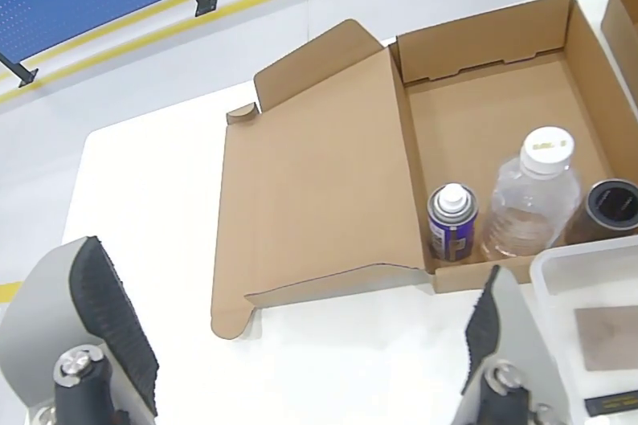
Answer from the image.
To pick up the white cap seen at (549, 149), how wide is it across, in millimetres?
approx. 31 mm
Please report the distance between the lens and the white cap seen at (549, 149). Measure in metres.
approx. 0.25 m
